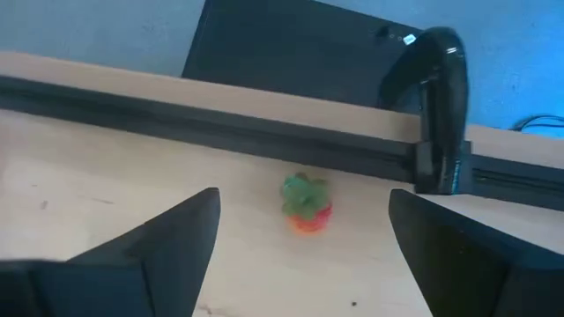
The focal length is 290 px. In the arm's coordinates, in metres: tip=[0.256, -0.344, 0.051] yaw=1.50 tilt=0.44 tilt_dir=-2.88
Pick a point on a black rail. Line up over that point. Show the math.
Black rail: pixel (264, 136)
Spot straight below the gripper: (315, 197)
Error right in the image ≈ -0.025 m
Error up in the image ≈ 0.032 m
Image right, in the arm's axes = (cos(yaw), sin(yaw)) = (cos(1.50), sin(1.50)) = (0.071, 0.997)
Image up, in the arm's axes = (-sin(yaw), cos(yaw)) = (-0.997, 0.071)
Move = error right · image right + error up · image up = -0.025 · (0.071, 0.997) + 0.032 · (-0.997, 0.071) = (-0.034, -0.023) m
New position = tip + move = (0.256, -0.344) + (-0.034, -0.023) = (0.222, -0.367) m
Length of the move = √((-0.034)² + (-0.023)²) = 0.041 m
Already lined up (within 0.02 m)? 0.041 ≥ 0.02, so no
